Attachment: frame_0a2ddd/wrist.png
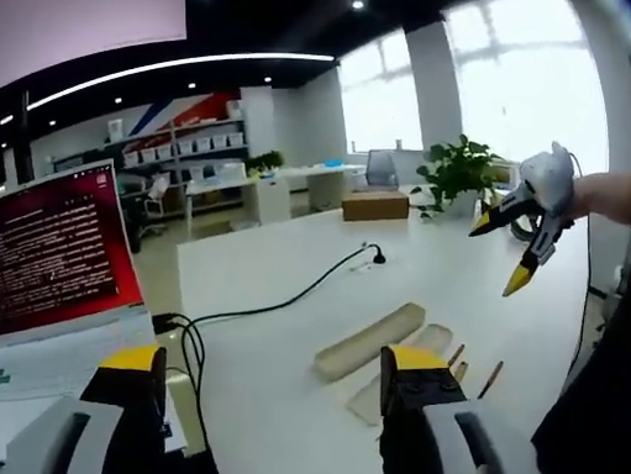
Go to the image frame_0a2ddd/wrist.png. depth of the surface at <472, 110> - 2.17 m
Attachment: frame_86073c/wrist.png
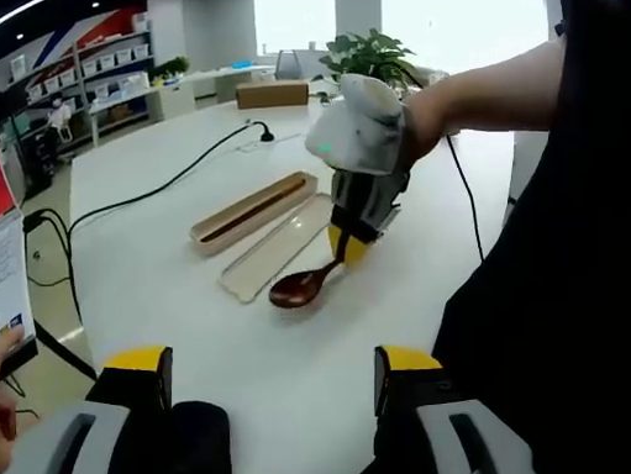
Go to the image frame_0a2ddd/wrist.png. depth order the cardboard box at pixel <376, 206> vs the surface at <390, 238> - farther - The cardboard box at pixel <376, 206>
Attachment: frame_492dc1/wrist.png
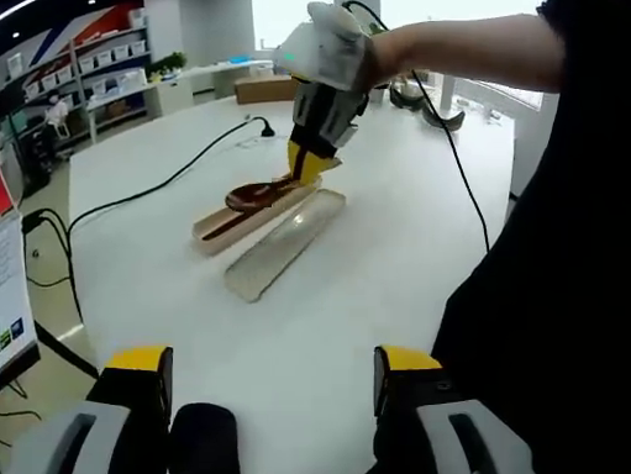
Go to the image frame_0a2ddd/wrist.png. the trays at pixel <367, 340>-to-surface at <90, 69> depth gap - 1.73 m
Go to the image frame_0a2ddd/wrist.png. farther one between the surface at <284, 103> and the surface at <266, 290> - The surface at <284, 103>
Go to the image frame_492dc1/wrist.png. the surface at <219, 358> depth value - 0.23 m
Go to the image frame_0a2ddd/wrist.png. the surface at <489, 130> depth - 2.08 m
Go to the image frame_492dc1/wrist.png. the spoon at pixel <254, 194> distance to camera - 0.27 m
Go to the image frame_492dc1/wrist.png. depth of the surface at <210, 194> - 0.44 m
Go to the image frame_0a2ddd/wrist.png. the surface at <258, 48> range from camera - 3.29 m
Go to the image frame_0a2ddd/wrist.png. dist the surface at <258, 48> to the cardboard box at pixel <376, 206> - 3.75 m
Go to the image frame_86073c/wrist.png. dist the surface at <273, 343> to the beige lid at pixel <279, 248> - 0.14 m
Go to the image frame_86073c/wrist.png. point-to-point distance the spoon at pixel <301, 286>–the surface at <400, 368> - 0.18 m
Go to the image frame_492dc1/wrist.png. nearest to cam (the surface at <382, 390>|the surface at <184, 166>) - The surface at <382, 390>
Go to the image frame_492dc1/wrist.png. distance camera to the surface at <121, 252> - 0.32 m
